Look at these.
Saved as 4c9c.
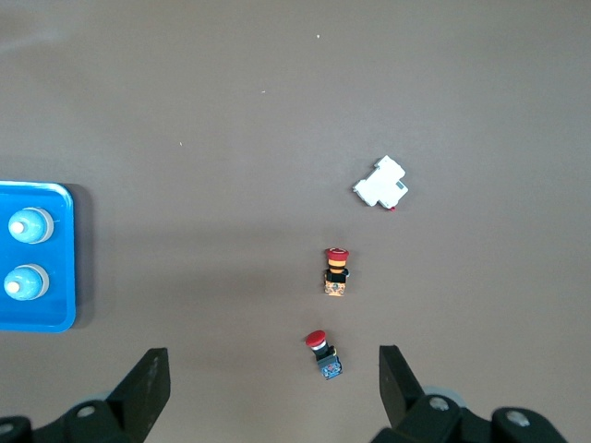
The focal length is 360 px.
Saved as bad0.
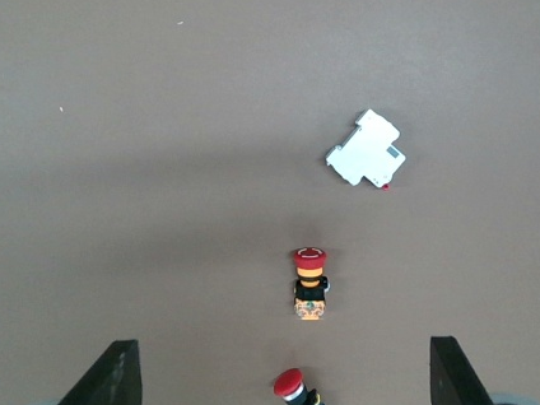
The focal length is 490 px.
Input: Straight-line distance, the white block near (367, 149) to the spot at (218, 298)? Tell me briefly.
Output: I get 9.9 inches.
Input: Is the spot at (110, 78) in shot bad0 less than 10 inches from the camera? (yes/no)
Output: no
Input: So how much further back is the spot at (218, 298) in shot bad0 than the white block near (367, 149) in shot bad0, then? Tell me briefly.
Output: Close to 3.1 inches.
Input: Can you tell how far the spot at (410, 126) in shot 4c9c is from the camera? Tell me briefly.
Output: I'd estimate 23.6 inches.
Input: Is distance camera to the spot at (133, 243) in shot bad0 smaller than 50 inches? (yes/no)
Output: yes
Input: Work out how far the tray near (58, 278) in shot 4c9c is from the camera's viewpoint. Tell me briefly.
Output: The camera is 25.3 inches from the tray near (58, 278) in shot 4c9c.
